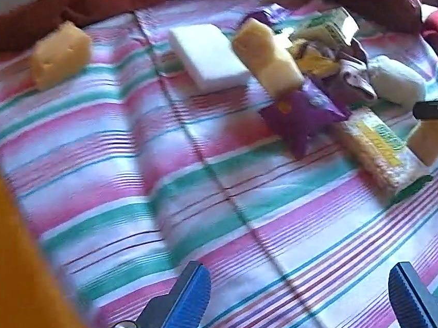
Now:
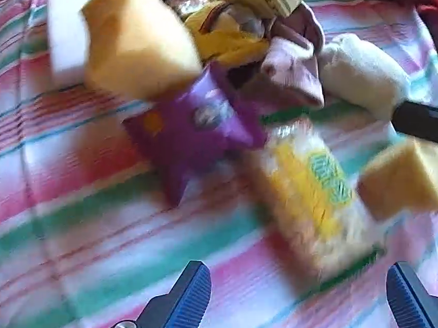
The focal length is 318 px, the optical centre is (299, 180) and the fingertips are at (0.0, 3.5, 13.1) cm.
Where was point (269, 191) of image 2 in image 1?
[355, 146]
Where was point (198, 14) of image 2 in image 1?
[292, 48]
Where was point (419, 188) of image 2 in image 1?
out of view
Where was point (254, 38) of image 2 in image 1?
[330, 60]
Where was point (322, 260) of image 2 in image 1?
[395, 179]
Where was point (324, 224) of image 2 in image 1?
[392, 160]
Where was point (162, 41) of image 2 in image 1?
[289, 60]
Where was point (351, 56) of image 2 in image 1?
[387, 69]
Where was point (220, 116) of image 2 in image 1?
[325, 101]
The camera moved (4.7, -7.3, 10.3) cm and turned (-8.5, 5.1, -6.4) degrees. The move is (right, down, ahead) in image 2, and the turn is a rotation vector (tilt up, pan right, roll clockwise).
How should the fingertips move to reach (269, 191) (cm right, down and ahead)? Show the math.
Same point in image 1: (355, 146)
Lens distortion: small
With the camera's turn undone = (355, 146) rotated by (8.5, -5.1, 6.4) degrees = (333, 103)
Shift in y = 103 - 191 = -88 px
Pixels from centre = 103 - 180 = -77 px
Depth = (focal length * move down - pixels from centre * move ahead) / shift = (318 * (-7.3) - (-77) * 10.3) / (-88) = (-2321.4 - (-793.1)) / (-88) = -1528.3 / (-88) = 17.4 cm
Right of the camera = (x - centre x) * depth / focal length = (269 - 299) * 17.4 / 318 = -1.6 cm
Down from the camera = (y - centre y) * depth / focal length = (191 - 180) * 17.4 / 318 = 0.6 cm
From the fingertips = (right, down, depth) - fingertips = (-1.6, 0.6, 17.4) - (0.0, 3.5, 13.1) = (-1.6, -2.9, 4.3) cm
Between the fingers? no
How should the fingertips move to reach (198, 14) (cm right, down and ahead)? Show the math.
Same point in image 1: (292, 48)
Lens distortion: too large to triangulate
Estimated depth ~ 17.5 cm
Right of the camera ~ -6.4 cm
Down from the camera ~ -10.6 cm
From the fingertips = (right, down, depth) - fingertips = (-6.4, -10.6, 17.5) - (0.0, 3.5, 13.1) = (-6.4, -14.1, 4.4) cm
Between the fingers? no
